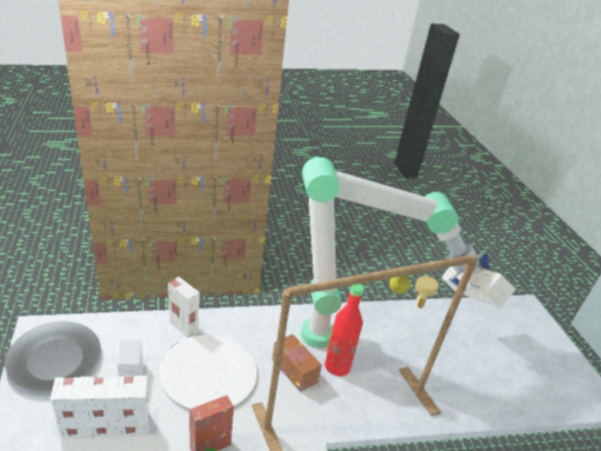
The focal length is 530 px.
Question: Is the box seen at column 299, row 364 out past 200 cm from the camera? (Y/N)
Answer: N

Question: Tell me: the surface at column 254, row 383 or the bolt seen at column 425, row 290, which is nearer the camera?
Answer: bolt seen at column 425, row 290

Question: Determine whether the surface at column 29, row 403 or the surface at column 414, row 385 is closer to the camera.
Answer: surface at column 29, row 403

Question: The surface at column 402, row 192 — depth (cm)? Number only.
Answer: 139

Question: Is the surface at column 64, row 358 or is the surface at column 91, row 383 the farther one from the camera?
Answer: surface at column 64, row 358

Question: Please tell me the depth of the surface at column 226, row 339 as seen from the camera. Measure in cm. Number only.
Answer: 153

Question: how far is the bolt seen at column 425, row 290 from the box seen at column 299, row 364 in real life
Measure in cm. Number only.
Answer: 40

